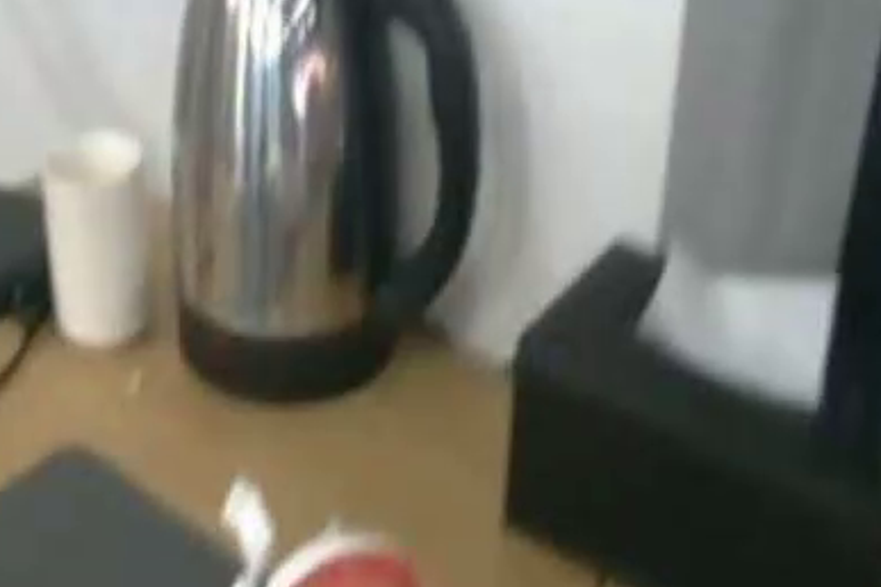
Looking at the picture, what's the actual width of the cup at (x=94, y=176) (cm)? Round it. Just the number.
7
